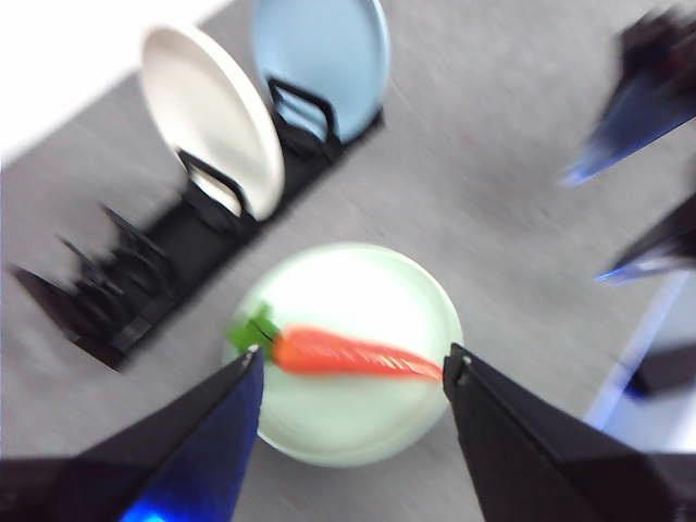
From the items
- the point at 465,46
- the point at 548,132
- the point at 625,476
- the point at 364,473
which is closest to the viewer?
the point at 625,476

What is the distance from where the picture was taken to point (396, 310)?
0.460 metres

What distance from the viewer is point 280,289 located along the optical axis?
1.599 feet

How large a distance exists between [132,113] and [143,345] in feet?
1.280

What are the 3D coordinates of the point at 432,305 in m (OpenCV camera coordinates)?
(0.070, 0.040, 0.451)

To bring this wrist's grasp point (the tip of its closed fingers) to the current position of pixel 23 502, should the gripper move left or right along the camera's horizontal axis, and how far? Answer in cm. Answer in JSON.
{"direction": "left", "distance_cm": 3.5}

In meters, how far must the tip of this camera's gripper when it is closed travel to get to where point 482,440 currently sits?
0.040

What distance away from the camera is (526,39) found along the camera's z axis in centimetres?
65.2

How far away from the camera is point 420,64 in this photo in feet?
2.175

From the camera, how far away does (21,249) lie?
60.0cm

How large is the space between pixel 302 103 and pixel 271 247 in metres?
0.190

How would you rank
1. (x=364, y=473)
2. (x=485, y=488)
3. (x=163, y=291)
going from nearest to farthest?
(x=485, y=488), (x=364, y=473), (x=163, y=291)

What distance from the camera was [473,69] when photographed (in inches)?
25.11

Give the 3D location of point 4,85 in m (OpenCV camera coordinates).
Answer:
(-0.475, -0.239, 0.667)

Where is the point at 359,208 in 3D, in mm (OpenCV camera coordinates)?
(4, -59, 544)

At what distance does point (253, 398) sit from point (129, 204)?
0.564 m

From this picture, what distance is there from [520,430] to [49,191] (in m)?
0.718

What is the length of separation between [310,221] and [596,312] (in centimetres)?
29.8

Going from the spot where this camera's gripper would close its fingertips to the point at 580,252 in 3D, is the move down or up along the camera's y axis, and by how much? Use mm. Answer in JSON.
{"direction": "up", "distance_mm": 35}

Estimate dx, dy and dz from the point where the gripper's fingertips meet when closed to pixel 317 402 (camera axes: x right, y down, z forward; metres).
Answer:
(-0.034, 0.095, 0.293)

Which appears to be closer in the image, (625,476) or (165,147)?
(625,476)

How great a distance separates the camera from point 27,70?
678mm

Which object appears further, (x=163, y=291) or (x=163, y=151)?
(x=163, y=151)

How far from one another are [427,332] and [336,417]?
10.8 centimetres

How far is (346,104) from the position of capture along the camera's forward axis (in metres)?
0.559

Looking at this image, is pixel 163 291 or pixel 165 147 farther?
pixel 165 147

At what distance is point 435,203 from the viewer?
52.8cm
